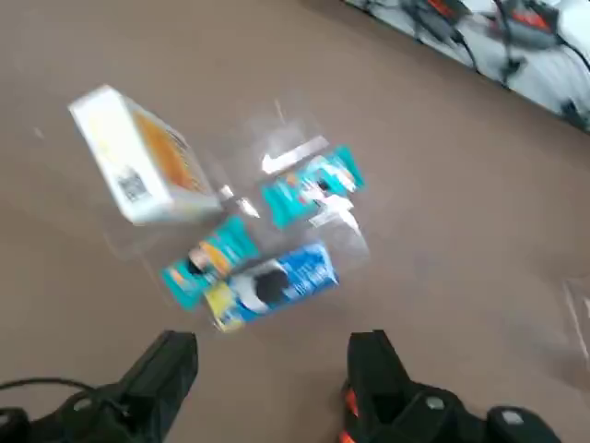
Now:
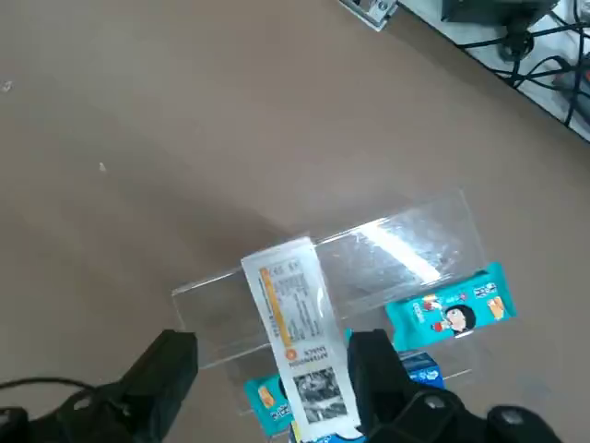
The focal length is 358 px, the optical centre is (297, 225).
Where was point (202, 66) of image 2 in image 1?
[106, 36]
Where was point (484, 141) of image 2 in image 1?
[349, 61]
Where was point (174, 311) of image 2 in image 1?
[116, 243]
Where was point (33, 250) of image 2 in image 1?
out of view
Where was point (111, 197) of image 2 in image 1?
[48, 157]
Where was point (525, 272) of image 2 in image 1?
[400, 165]
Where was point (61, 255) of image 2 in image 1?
[14, 212]
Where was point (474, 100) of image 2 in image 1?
[335, 28]
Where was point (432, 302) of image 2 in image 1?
[294, 179]
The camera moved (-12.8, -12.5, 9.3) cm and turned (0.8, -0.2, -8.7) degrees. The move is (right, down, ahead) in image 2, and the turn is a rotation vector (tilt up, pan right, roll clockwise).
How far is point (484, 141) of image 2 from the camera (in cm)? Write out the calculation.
Match in image 1: (349, 61)
Lens distortion: small
With the camera's turn undone = (349, 61) rotated by (-0.8, 0.2, 8.7) degrees = (374, 77)
Parallax in x = 374 - 484 = -110 px
Pixels from centre = 374 - 297 = 77 px
Depth = (focal length · move right - pixels from centre · move ahead) / parallax = (358 · (-12.8) - 77 · 9.3) / (-110) = (-4582.4 - 716.1) / (-110) = -5298.5 / (-110) = 48.2 cm
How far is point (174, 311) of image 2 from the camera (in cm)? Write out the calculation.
Match in image 1: (116, 243)
Lens distortion: small
With the camera's turn undone = (116, 243) rotated by (-0.8, 0.2, 8.7) degrees = (116, 220)
Parallax in y = 220 - 311 = -91 px
Pixels from centre = 220 - 225 = -5 px
Depth = (focal length · move down - pixels from centre · move ahead) / parallax = (358 · (-12.5) - (-5) · 9.3) / (-91) = (-4475 - (-46.5)) / (-91) = -4428.5 / (-91) = 48.7 cm
